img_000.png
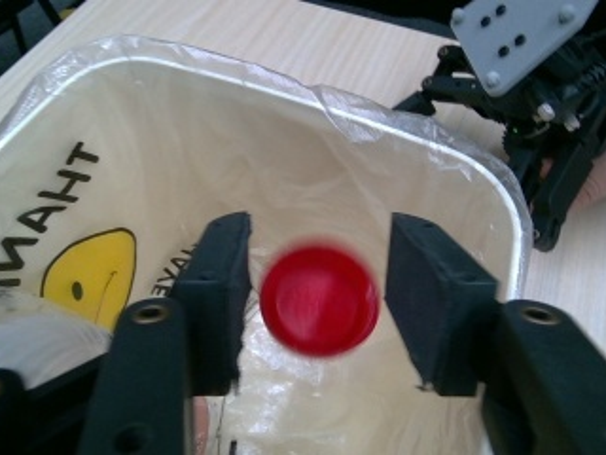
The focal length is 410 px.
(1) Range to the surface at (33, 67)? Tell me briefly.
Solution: Depth: 35.6 cm.
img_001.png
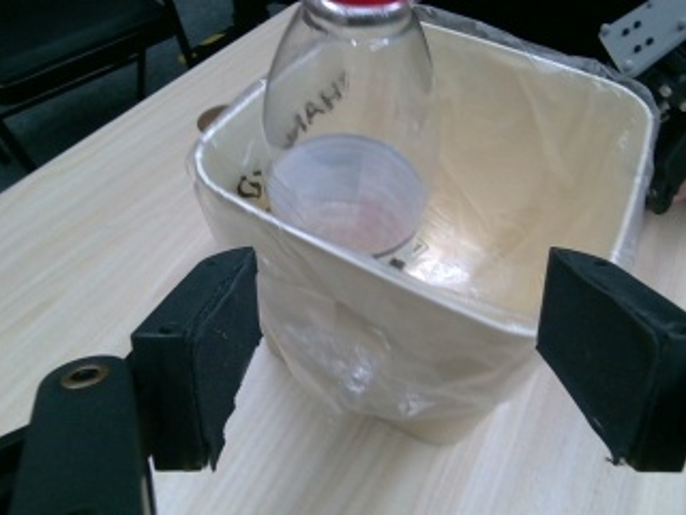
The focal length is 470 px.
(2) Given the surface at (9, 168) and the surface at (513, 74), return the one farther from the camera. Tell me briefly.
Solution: The surface at (9, 168), I'd say.
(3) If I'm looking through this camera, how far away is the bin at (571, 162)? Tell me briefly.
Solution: Approximately 24.2 cm.
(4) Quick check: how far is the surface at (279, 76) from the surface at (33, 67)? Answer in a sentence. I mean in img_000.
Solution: The distance is about 33.2 cm.
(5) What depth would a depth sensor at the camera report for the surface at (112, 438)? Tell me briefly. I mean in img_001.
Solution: Depth: 5.7 cm.
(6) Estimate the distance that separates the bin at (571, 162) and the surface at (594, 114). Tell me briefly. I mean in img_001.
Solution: ~2.8 cm
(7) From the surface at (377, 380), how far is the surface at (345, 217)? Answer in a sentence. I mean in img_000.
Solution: It's about 11.0 cm.
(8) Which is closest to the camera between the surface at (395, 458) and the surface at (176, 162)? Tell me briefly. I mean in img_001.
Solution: Going with the surface at (395, 458).
